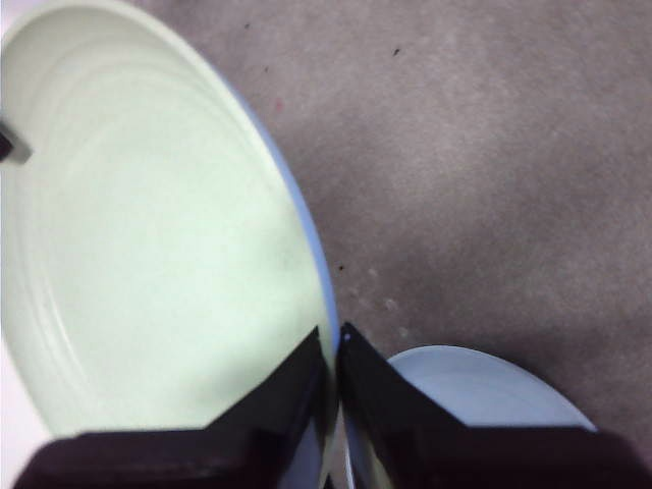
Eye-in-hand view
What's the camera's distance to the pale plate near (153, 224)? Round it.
about 17 centimetres
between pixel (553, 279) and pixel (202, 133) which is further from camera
pixel (553, 279)
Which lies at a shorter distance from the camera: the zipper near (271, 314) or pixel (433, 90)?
zipper not visible
